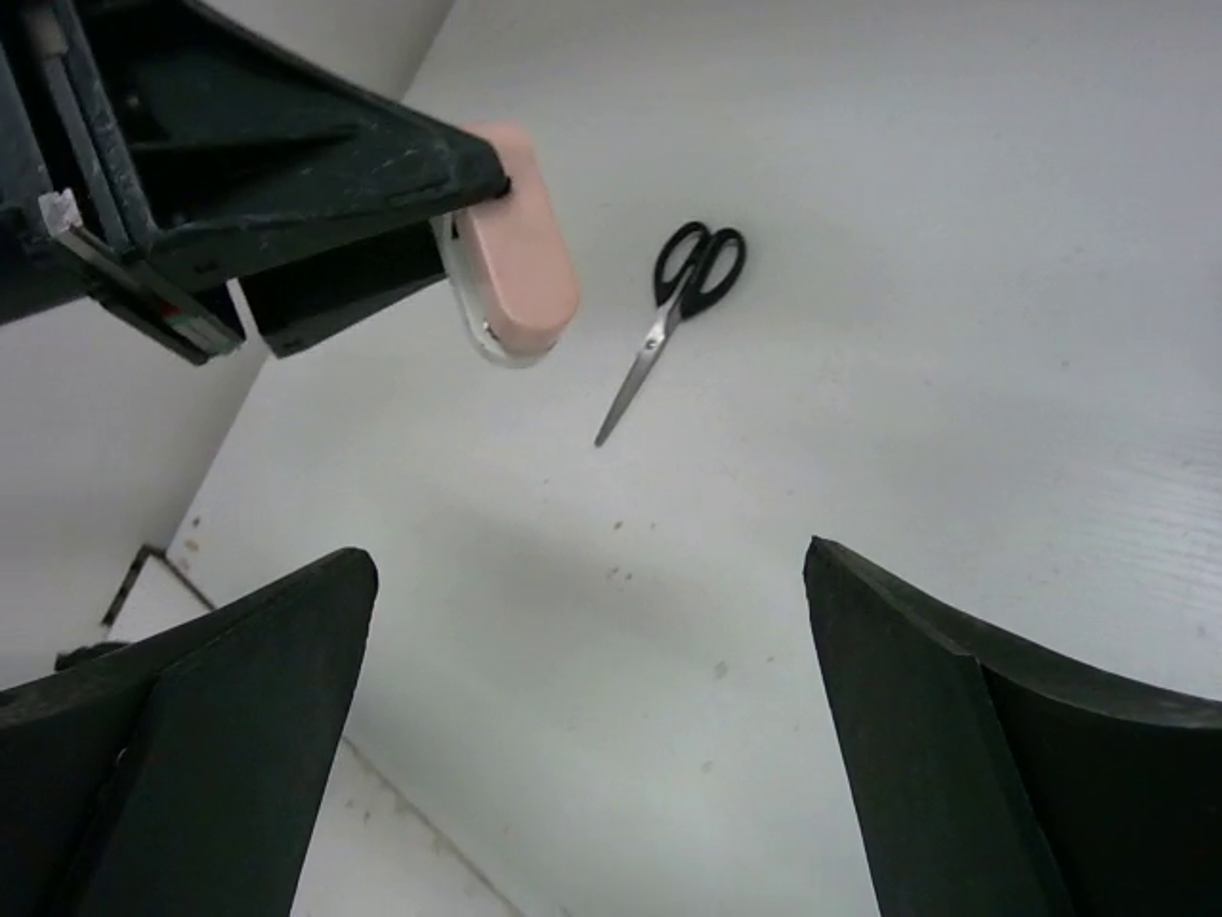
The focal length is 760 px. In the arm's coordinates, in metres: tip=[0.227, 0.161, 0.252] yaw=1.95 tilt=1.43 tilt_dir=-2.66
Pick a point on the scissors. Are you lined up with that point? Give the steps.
Scissors: at (680, 295)
Going straight down, the gripper lands at: (912, 735)
Offset right in the image ≈ -0.083 m
Offset up in the image ≈ 0.268 m
Image right, in the arm's axes = (cos(yaw), sin(yaw)) = (cos(1.95), sin(1.95)) = (-0.370, 0.929)
Image up, in the arm's axes = (-sin(yaw), cos(yaw)) = (-0.929, -0.370)
Move = offset right × image right + offset up × image up = -0.083 × (-0.370, 0.929) + 0.268 × (-0.929, -0.370) = (-0.218, -0.176) m
Target = tip + move = (0.227, 0.161) + (-0.218, -0.176) = (0.009, -0.015) m
Distance to move = √((-0.218)² + (-0.176)²) = 0.280 m
Lined up (within 0.02 m)? 0.280 ≥ 0.02, so no
